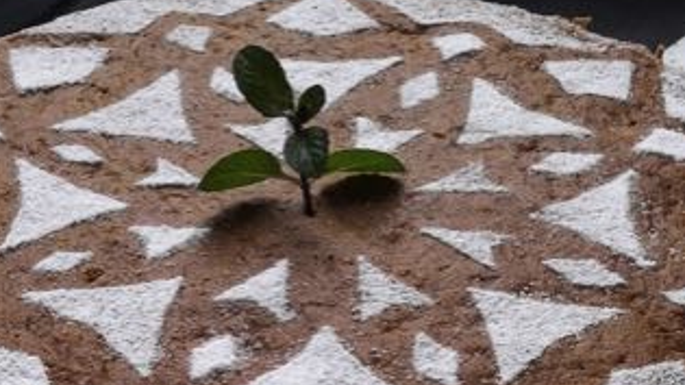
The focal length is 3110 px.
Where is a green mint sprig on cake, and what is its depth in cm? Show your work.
Pixel: (299, 140)
Edge pixels: (233, 77), (401, 172)
Apparent size = sqrt((401 - 233)^2 + (172 - 77)^2) = 193 px
True size: about 4.9 cm
Depth = focal length * true size / apparent size = 3110 * 4.9 / 193 = 79.0 cm
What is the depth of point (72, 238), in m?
0.789
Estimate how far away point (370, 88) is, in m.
0.841
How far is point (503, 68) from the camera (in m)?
0.848
